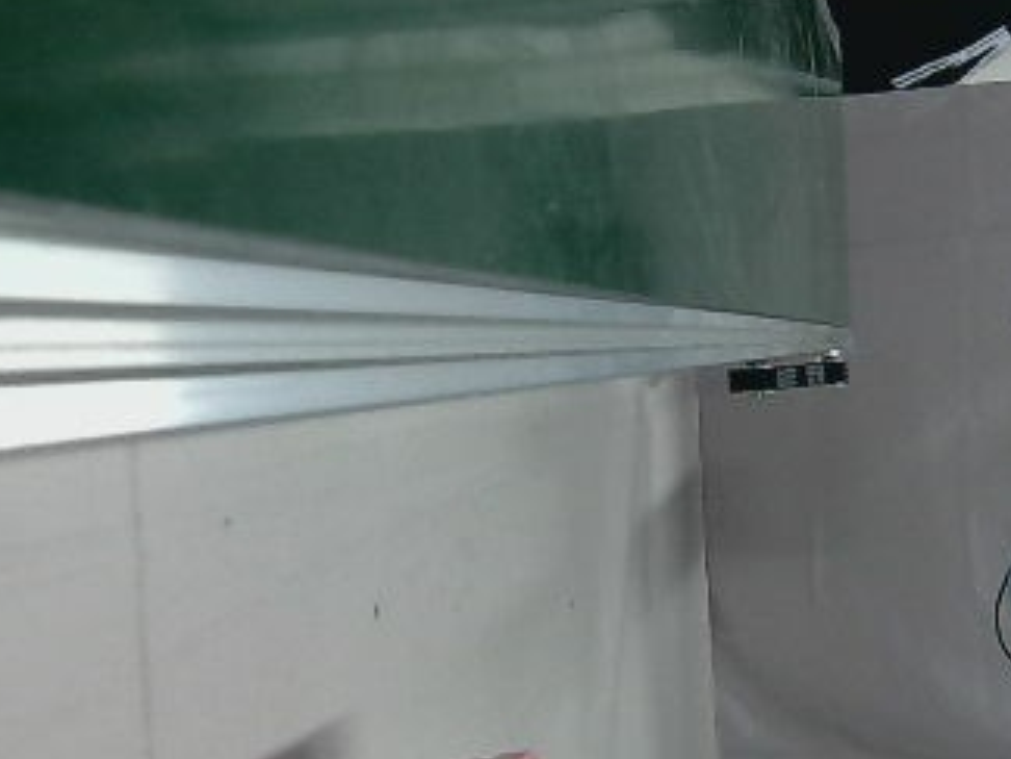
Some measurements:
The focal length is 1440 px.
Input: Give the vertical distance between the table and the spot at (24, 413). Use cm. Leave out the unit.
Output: 0.0
